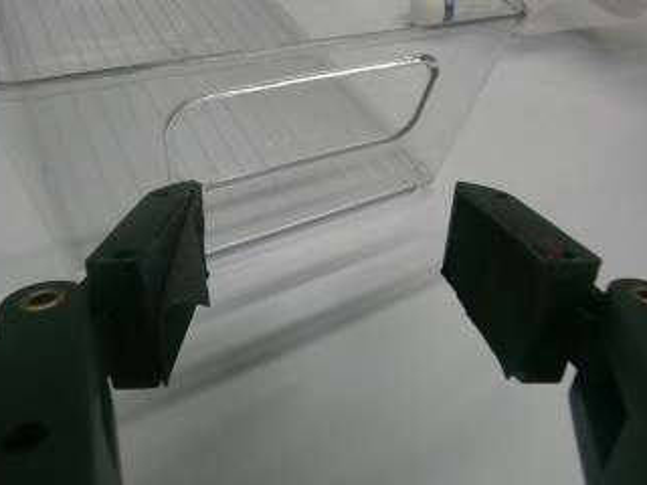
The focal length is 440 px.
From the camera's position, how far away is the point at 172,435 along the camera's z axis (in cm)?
12.1

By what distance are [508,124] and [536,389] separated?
0.153 m

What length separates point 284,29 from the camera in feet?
0.875

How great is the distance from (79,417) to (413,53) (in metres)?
0.121

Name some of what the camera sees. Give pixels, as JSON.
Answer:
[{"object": "clear bin", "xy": [302, 122]}]

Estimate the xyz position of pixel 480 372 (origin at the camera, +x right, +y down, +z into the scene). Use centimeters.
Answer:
(5.3, 4.4, 15.1)

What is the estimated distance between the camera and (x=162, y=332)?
0.081m

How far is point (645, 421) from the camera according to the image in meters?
0.056

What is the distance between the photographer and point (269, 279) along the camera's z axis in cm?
15.8

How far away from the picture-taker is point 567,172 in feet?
0.752

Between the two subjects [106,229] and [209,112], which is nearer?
[106,229]

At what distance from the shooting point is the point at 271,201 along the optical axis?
17.9 centimetres

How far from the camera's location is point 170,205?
0.092 m

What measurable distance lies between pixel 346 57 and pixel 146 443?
0.118 m

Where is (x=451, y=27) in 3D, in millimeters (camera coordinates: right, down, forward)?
(37, -63, 129)

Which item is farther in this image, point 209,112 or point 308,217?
point 209,112

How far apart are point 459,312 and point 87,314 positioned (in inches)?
5.13

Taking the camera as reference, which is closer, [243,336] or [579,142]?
[243,336]
